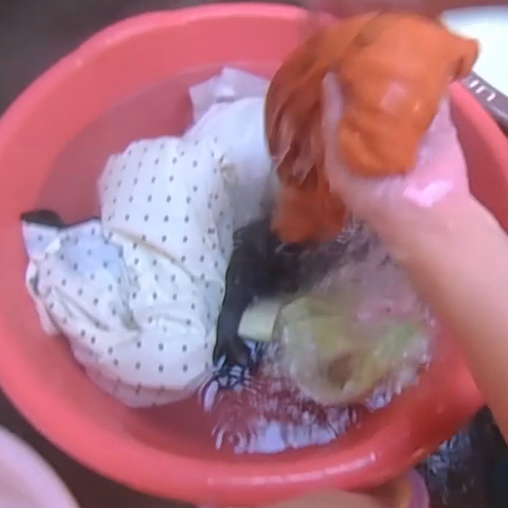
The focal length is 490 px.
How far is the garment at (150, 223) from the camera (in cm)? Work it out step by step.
Opposite edges: (191, 87), (188, 395)
Physical size ≈ 34.8 cm
Size in the image = √((191 − 188)² + (395 − 87)²) = 308 px
Depth = focal length × physical size ÷ size in the image = 490 × 34.8 ÷ 308 = 55.4 cm
